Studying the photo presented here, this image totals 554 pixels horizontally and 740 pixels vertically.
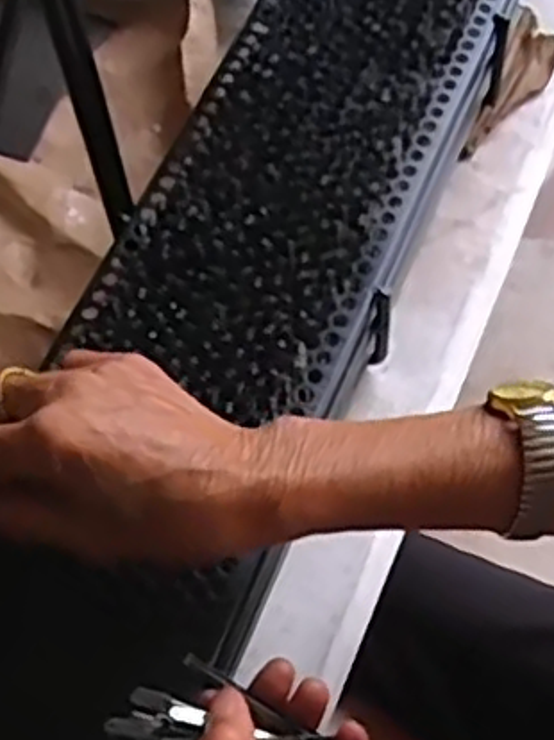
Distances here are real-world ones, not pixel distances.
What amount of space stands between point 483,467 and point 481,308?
0.238 metres

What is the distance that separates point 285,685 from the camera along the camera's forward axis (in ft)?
1.209

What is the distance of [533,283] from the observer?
55.52 inches

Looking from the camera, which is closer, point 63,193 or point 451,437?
point 451,437

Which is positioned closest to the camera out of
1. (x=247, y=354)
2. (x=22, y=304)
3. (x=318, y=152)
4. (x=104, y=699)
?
(x=104, y=699)

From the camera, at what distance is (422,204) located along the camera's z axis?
559mm

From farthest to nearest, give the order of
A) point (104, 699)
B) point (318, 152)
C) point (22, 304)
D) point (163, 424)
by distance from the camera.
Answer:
point (22, 304) → point (318, 152) → point (104, 699) → point (163, 424)

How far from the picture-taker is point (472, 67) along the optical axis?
614mm

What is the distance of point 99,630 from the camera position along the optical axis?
444mm

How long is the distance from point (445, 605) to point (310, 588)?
0.113 m

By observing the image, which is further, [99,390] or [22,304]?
[22,304]

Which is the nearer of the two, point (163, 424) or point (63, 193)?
point (163, 424)

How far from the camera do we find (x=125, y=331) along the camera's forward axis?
0.493 metres

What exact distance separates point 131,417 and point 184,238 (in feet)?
0.556

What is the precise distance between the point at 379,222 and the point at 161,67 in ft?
0.844

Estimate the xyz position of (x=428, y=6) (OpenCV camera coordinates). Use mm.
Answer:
(89, -211, 613)

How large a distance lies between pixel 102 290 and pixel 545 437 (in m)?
0.248

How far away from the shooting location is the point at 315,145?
21.89 inches

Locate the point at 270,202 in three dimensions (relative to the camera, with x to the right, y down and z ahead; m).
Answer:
(-0.003, -0.086, 0.533)

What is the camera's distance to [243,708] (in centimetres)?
35.2

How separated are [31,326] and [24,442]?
0.226m

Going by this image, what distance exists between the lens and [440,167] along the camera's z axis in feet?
1.881

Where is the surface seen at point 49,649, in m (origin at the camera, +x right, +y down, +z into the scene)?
(-0.102, 0.125, 0.436)
